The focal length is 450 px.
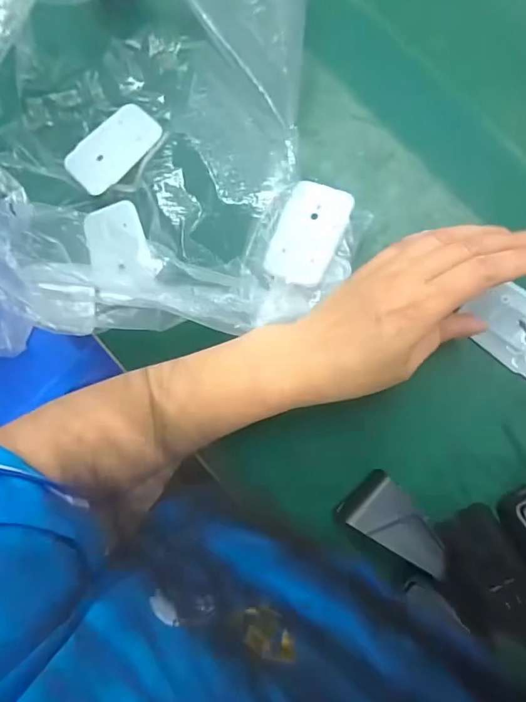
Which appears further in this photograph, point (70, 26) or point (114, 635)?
point (70, 26)

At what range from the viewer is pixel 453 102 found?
0.305m

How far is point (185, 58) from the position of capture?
322mm

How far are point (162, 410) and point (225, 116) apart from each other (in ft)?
0.648

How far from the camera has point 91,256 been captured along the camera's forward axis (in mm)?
325

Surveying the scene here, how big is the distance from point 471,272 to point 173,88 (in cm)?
24.4

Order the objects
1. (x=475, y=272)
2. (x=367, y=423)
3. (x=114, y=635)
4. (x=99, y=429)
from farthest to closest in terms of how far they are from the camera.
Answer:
(x=367, y=423), (x=99, y=429), (x=475, y=272), (x=114, y=635)

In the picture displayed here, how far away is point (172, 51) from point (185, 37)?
14 millimetres

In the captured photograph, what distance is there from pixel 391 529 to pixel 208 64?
1.073 ft

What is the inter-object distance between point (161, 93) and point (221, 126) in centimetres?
6.8

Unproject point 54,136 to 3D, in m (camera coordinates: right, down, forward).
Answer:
(-0.155, -0.160, 0.338)

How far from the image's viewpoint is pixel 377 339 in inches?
9.35

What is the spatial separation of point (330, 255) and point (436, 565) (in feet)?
0.656

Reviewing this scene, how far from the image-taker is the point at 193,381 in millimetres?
276

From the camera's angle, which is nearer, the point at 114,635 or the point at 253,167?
the point at 114,635

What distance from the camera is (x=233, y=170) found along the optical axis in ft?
0.956

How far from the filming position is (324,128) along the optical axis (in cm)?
31.0

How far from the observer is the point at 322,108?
0.310m

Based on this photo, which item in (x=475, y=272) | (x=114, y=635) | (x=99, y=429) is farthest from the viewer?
(x=99, y=429)

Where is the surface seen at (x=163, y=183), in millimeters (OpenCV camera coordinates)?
(-65, -111, 299)

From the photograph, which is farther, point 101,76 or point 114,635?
point 101,76

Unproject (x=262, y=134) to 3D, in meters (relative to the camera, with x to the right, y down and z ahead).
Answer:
(0.000, -0.142, 0.297)

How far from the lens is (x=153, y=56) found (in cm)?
33.3
